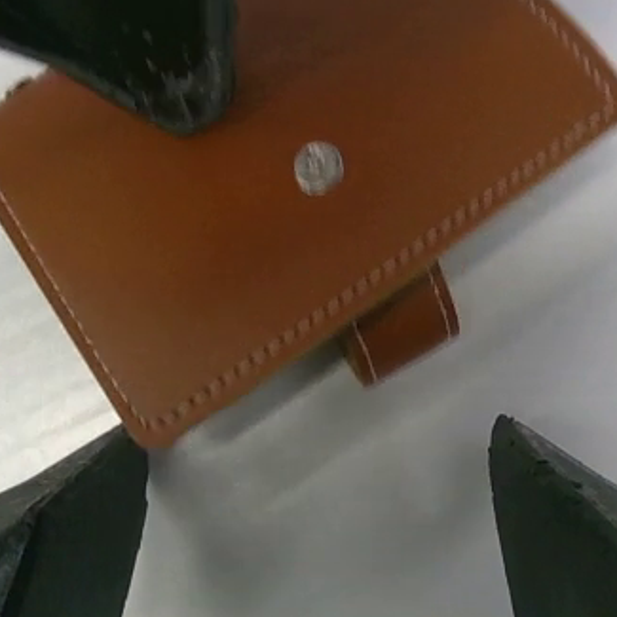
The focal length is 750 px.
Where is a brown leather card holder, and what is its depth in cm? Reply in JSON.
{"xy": [194, 259], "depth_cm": 12.9}
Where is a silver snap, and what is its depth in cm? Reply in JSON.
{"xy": [316, 164], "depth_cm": 13.1}
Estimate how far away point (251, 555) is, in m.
0.151
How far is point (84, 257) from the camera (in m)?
0.130
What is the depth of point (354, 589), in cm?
15.1
